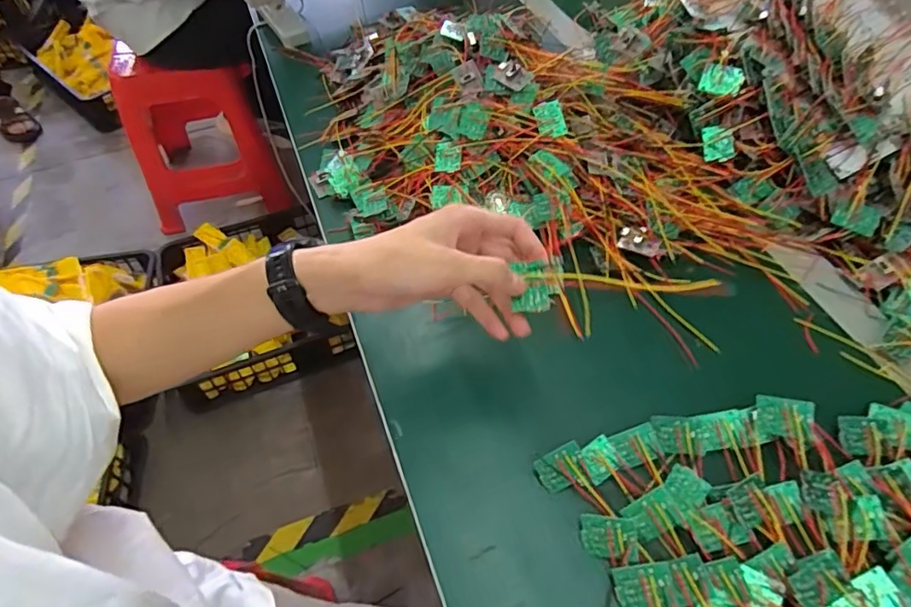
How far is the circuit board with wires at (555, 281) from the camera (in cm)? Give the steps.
Edge pixels: (513, 302), (724, 287)
Physical span ≈ 13.9 cm
Span in pixels = √((724 - 513)² + (302 - 287)²) = 212 px
Focal length ≈ 560 px
Distance = focal length · physical span / span in pixels = 560 · 13.9 / 212 = 36.7 cm
